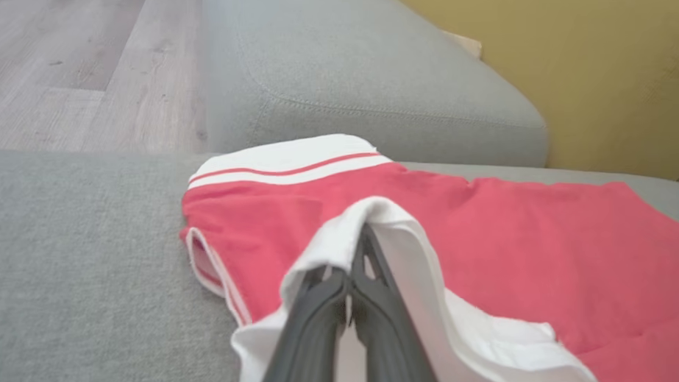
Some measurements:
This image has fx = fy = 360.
The real-world distance between the spot at (x=607, y=291) and the spot at (x=231, y=196) is approximately 240 mm.
The camera is separated from the spot at (x=231, y=196) by 206 mm.
Looking through the camera, the spot at (x=607, y=291) is about 219 mm away.
The spot at (x=299, y=318) has a depth from the camera of 70 mm.
The spot at (x=396, y=152) is at a depth of 504 mm.
The distance between the lens and the spot at (x=90, y=318) is 144 mm.
From the viewpoint of this photo, the spot at (x=154, y=101) is 976 mm away.
From the lens, the spot at (x=624, y=266) is about 247 mm away.
